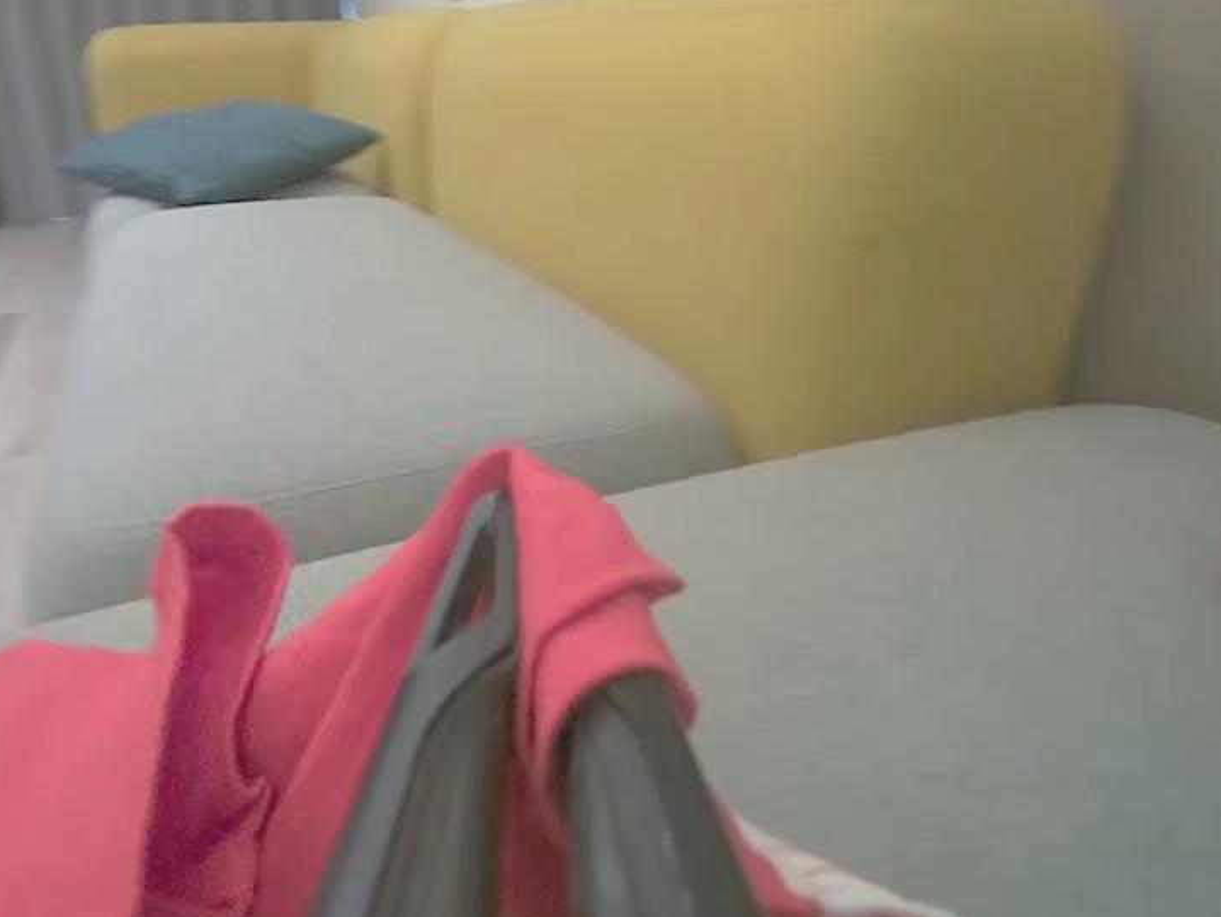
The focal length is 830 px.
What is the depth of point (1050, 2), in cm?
62.7
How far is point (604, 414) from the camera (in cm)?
69.0
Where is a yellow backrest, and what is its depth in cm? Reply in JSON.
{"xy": [786, 159], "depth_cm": 66.0}
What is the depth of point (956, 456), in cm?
54.3
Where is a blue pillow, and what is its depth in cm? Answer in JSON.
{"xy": [233, 150], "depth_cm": 156.4}
